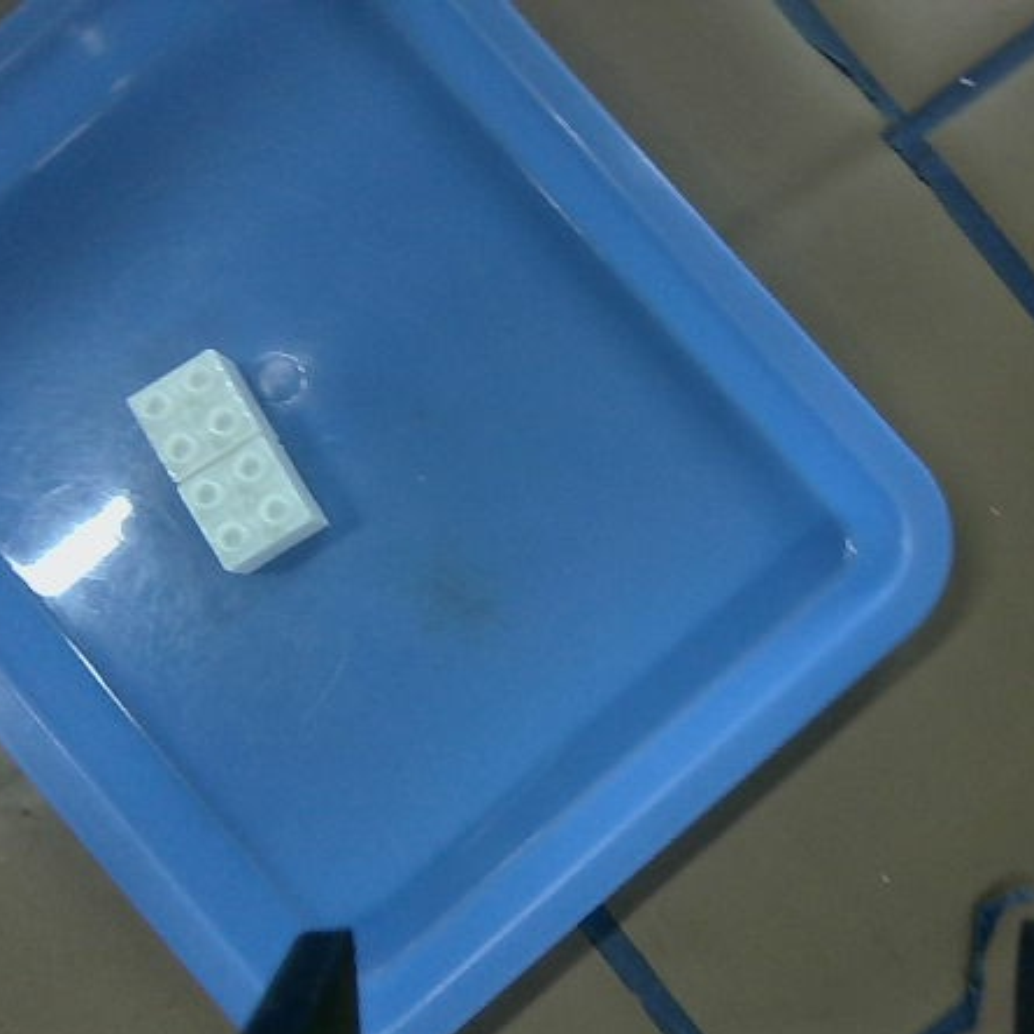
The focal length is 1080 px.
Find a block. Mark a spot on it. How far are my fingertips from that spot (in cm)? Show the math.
Where the fingertips would meet: pixel (680, 948), depth: about 16.0 cm
Block: pixel (252, 506), depth: about 36.7 cm
Ahead = object depth - fingertip depth = 36.7 - 16.0 = 20.7 cm
Right of the fingertips: about -13.0 cm
Down from the fingertips: about -7.5 cm
Total distance = sqrt(ahead^2 + right^2 + down^2) = sqrt(20.7^2 + (-13.0)^2 + (-7.5)^2) = 25.6 cm
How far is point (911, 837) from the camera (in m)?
0.378
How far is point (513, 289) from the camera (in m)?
0.368
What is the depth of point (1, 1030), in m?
0.382
